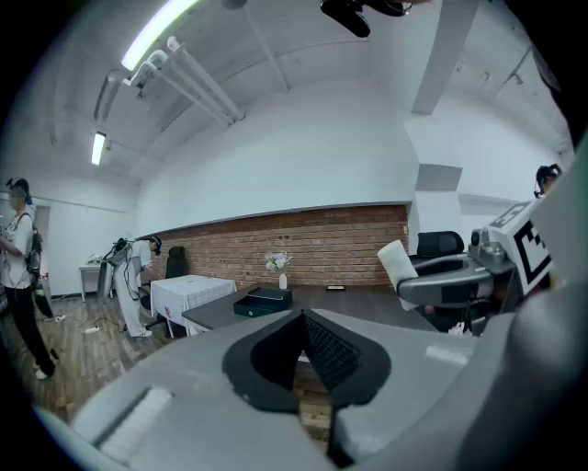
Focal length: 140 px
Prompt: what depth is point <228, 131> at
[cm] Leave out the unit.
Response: 145.7

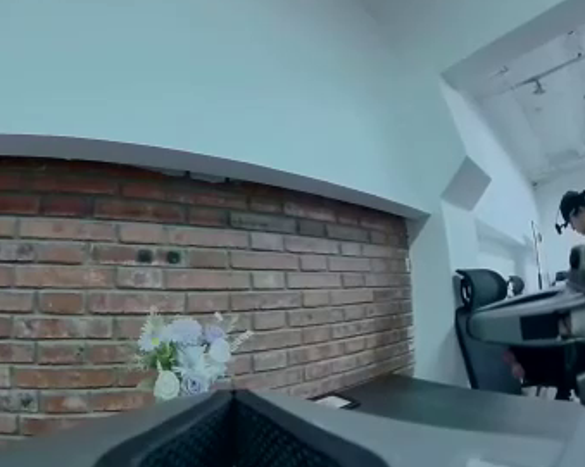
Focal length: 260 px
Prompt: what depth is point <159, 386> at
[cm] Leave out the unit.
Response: 29.7

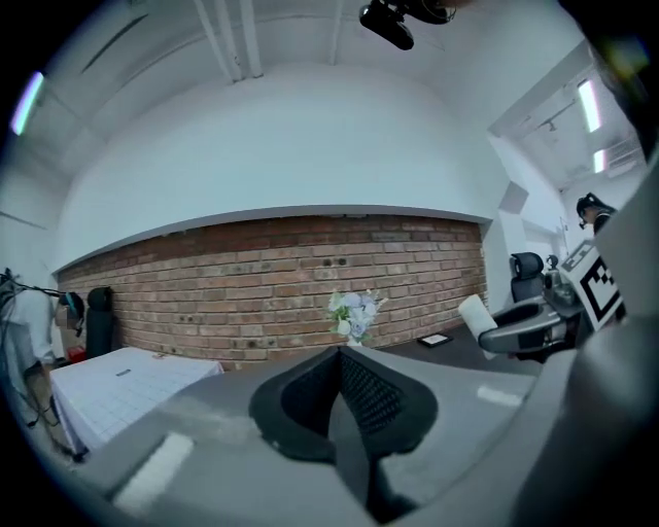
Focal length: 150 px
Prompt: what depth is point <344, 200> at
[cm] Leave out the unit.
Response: 61.3

